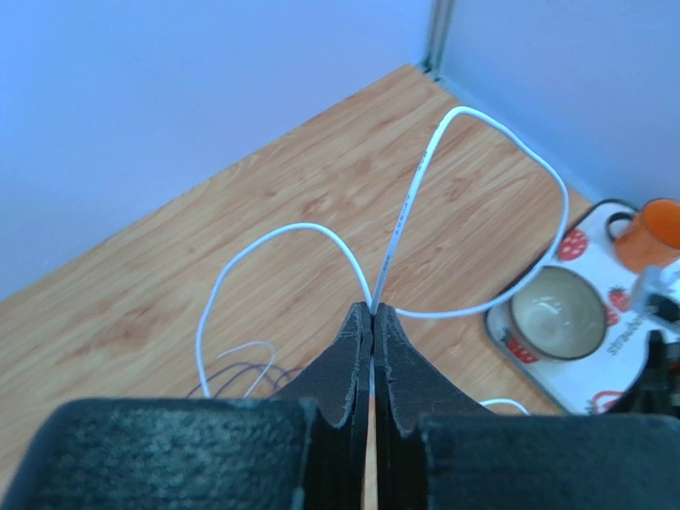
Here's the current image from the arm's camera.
> Find a bowl. Give the pixel, then the depth in inches.
559,312, 23.9 inches
